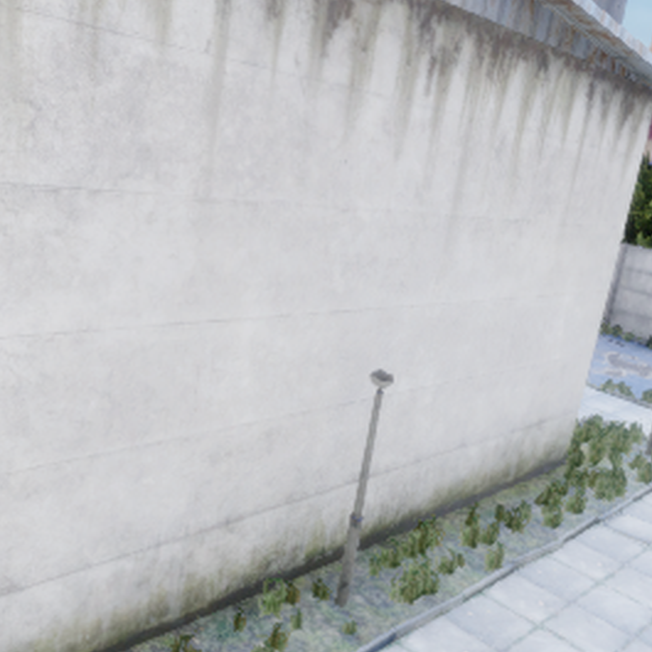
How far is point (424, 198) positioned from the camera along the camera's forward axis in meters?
10.9

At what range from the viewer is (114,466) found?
8390 millimetres

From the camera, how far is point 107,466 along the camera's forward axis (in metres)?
8.32

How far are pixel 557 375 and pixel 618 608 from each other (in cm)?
515

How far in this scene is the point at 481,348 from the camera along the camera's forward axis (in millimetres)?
13156

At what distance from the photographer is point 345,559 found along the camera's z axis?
10.5 meters

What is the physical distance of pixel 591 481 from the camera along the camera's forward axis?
16.1 m

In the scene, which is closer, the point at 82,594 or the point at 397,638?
the point at 82,594

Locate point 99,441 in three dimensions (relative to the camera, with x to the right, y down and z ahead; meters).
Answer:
(-2.30, 1.19, 8.17)

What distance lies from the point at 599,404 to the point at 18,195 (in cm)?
1884

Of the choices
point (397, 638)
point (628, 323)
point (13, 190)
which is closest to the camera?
point (13, 190)

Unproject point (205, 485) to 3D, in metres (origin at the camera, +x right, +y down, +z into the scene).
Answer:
(-1.42, 1.91, 9.43)

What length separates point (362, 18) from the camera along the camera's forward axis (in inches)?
361

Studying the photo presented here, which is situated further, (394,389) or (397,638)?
(394,389)

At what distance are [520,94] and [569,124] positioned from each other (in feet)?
5.74

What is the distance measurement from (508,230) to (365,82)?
432 cm

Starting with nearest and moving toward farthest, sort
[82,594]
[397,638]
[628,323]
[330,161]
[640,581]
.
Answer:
[82,594], [330,161], [397,638], [640,581], [628,323]

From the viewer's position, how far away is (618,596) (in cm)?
1200

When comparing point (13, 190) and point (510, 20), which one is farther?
point (510, 20)

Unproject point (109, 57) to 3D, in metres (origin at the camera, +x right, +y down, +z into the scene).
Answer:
(-1.90, -2.37, 7.12)

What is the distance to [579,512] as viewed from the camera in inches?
579

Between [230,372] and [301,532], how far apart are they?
3076 millimetres

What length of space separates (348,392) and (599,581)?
5367 millimetres
